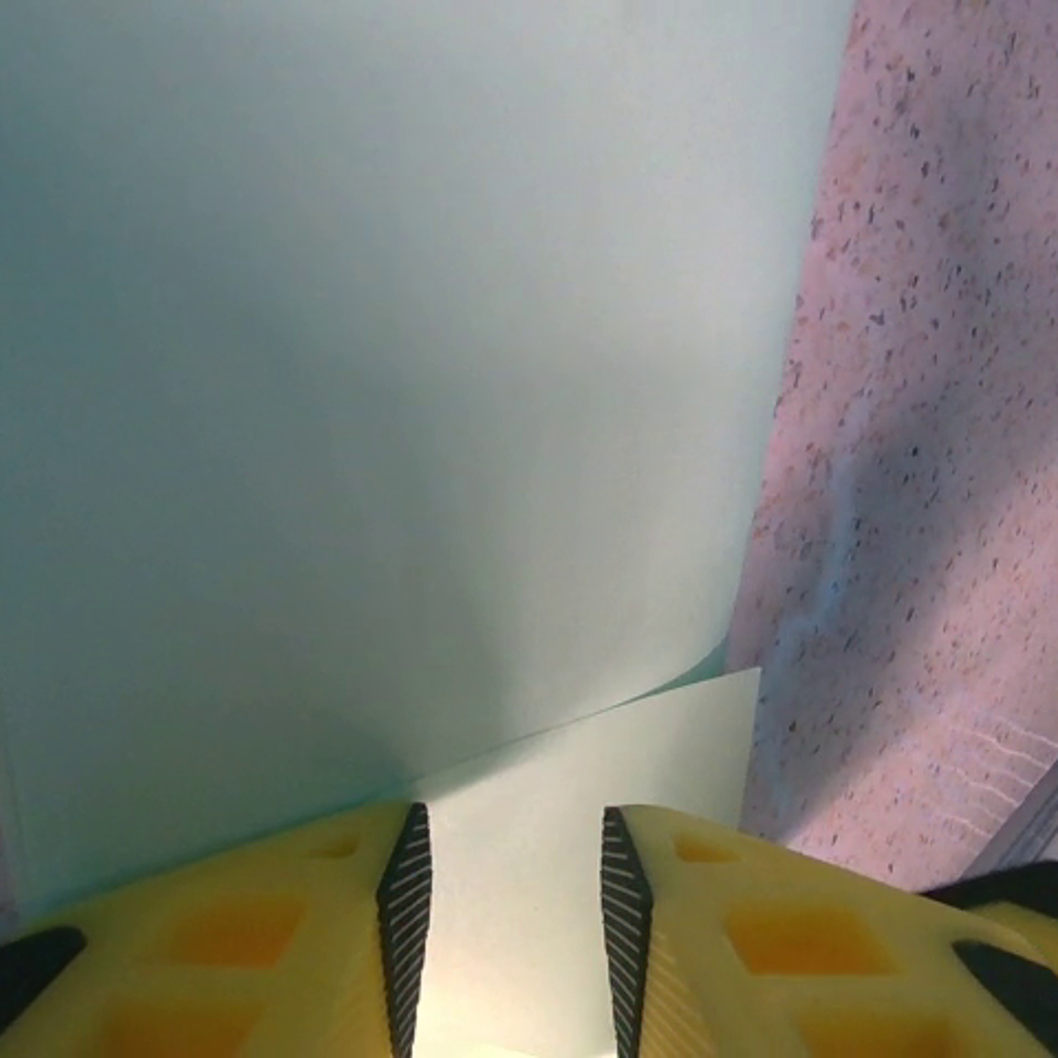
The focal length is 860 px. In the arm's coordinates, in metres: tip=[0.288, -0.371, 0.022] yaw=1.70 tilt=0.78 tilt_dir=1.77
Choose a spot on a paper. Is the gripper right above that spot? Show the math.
Paper: at (340, 336)
Going straight down, the gripper lands at: (454, 796)
Gap right in the image ≈ -0.011 m
Gap up in the image ≈ 0.055 m
Image right, in the arm's axes = (cos(yaw), sin(yaw)) = (cos(1.70), sin(1.70)) = (-0.129, 0.992)
Image up, in the arm's axes = (-sin(yaw), cos(yaw)) = (-0.992, -0.129)
Move = gap right × image right + gap up × image up = -0.011 × (-0.129, 0.992) + 0.055 × (-0.992, -0.129) = (-0.053, -0.018) m
New position = tip + move = (0.288, -0.371) + (-0.053, -0.018) = (0.235, -0.389) m
Distance to move = √((-0.053)² + (-0.018)²) = 0.056 m
Lined up (within 0.02 m)? 0.056 ≥ 0.02, so no
